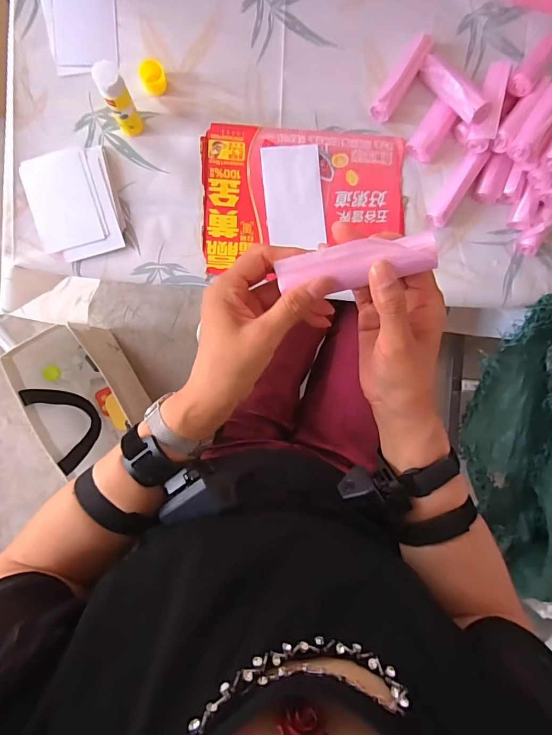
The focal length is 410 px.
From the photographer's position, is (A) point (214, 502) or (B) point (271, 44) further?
(B) point (271, 44)

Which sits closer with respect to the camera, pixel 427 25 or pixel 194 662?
pixel 194 662

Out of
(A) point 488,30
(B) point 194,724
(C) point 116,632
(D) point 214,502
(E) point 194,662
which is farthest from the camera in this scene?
(A) point 488,30

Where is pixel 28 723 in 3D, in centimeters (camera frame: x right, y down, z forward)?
(-11.1, 16.0, 18.3)

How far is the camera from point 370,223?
577 mm

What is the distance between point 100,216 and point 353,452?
457 millimetres

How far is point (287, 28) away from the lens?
56.1cm

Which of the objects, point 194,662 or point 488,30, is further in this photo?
point 488,30

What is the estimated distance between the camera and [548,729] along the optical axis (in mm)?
225

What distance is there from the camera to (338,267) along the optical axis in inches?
11.71

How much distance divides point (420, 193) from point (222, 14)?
360 millimetres

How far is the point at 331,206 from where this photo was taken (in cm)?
57.1

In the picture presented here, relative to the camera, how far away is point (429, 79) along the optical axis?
55.4 centimetres

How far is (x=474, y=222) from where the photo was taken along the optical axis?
59.9 cm

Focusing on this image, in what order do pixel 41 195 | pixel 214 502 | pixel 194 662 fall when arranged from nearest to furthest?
pixel 194 662, pixel 214 502, pixel 41 195

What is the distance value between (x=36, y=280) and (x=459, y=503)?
0.591 meters

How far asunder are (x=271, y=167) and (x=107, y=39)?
0.268 metres

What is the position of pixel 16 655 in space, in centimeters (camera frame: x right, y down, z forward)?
(-13.5, 14.9, 21.1)

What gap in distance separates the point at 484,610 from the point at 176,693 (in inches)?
11.23

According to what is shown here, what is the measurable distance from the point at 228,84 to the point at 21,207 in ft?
1.054

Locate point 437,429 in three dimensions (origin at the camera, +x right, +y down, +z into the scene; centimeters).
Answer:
(13.4, 5.1, 33.8)

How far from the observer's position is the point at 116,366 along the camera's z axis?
906mm

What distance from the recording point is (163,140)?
549 mm
